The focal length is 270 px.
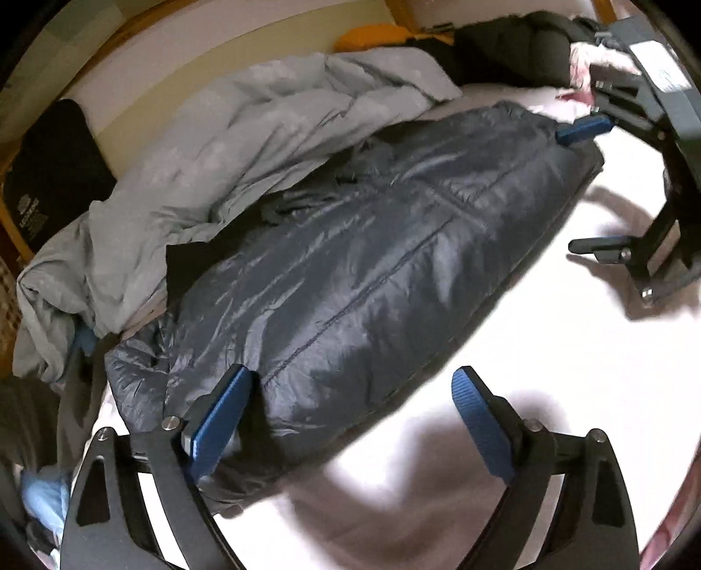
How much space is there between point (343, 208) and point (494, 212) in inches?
3.61

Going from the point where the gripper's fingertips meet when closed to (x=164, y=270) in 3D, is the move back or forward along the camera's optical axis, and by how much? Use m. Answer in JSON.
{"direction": "forward", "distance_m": 0.259}

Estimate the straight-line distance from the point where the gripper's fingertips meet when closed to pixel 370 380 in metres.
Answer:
0.021

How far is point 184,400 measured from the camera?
0.392 ft

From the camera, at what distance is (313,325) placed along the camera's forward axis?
11.5 centimetres

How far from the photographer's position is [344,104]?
1.541ft

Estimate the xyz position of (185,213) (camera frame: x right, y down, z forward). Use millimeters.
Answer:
(-320, -155, 440)

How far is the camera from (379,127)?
19.41 inches

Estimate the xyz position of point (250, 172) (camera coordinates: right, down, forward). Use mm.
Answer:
(-190, -232, 461)

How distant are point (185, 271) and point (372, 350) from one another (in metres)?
0.384

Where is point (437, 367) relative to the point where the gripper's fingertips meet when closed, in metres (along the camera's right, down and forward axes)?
(0.051, 0.008, 0.011)

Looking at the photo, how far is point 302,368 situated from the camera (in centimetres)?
10.9

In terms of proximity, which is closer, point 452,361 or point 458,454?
point 458,454

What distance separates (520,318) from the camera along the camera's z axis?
137 millimetres

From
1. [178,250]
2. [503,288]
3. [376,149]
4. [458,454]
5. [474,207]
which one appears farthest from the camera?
[178,250]

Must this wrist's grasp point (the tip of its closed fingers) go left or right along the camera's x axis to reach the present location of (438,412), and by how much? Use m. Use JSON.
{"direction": "right", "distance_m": 0.047}

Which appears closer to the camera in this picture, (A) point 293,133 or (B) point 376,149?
(B) point 376,149

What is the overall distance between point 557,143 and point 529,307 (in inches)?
6.07

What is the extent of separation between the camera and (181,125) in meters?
0.440

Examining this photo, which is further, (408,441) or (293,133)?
(293,133)

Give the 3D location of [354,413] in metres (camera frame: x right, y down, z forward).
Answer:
(0.003, 0.055, 0.113)

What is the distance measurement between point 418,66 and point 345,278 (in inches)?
31.35

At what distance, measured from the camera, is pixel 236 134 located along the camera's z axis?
416mm

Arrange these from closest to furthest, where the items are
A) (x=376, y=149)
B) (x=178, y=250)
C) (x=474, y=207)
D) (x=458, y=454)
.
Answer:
(x=458, y=454)
(x=474, y=207)
(x=376, y=149)
(x=178, y=250)

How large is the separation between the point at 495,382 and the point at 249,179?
516 millimetres

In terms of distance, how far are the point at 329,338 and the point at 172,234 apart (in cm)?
46.1

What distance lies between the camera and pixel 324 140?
0.465 m
